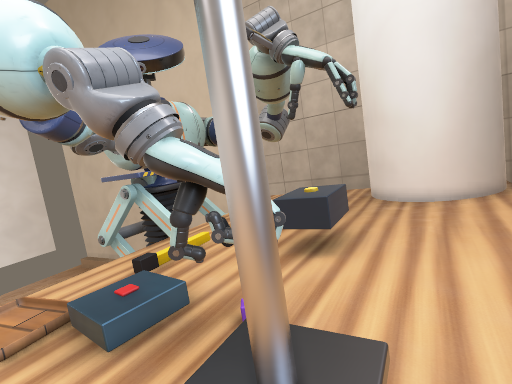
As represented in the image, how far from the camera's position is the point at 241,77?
0.367 ft

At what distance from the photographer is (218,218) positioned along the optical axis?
0.27m

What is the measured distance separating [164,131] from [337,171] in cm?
145.8

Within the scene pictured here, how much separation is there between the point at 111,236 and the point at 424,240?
2.929ft

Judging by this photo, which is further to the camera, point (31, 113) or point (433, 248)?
point (433, 248)

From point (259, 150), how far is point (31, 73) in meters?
0.27

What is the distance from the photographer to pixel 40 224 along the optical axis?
4114 mm

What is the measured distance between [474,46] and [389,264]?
558mm

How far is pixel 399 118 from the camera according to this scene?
2.244 feet

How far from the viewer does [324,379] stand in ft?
0.43

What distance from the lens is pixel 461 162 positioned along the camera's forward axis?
2.098ft

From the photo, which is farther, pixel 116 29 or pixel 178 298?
pixel 116 29

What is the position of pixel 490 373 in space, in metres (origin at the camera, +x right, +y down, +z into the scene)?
(0.156, 0.120, 0.187)

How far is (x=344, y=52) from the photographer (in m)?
1.47

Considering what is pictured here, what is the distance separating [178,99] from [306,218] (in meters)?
1.96

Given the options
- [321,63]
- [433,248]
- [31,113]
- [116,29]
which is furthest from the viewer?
[116,29]

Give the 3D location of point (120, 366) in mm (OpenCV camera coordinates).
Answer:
(-120, 155, 251)

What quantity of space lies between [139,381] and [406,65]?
0.76 m

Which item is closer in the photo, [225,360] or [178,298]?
[225,360]

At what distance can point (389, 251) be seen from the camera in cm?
41.5

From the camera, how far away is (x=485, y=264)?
0.33m

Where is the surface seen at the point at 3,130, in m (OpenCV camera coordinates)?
(-3.420, -0.833, 3.826)

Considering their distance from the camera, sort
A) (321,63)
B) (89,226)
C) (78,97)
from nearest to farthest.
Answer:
(78,97), (321,63), (89,226)
